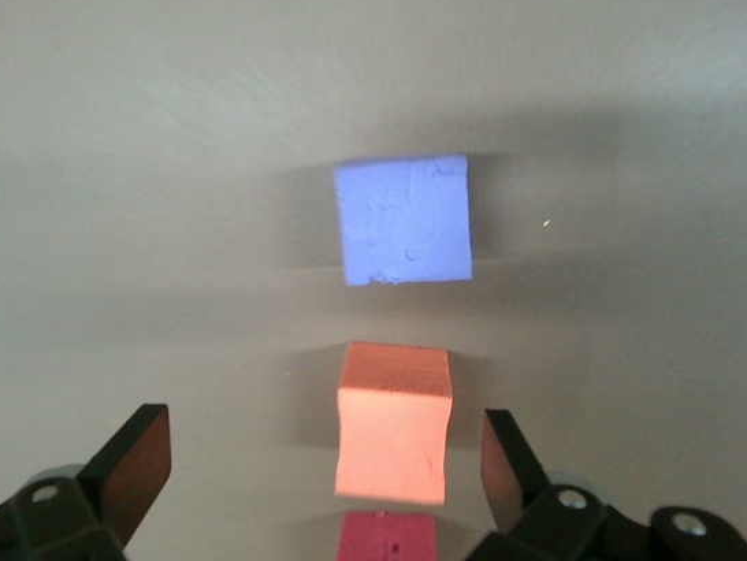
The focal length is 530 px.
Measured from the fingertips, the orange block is 12.1 centimetres away.
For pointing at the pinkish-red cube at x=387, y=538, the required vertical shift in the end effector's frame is down.
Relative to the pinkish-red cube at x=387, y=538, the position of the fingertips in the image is higher.
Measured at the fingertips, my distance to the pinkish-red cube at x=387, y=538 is 21.1 centimetres.
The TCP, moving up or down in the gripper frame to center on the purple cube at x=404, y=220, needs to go 6.3 centimetres up.
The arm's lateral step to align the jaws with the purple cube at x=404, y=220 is 3.1 centimetres right.
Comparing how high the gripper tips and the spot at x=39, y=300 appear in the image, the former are lower.
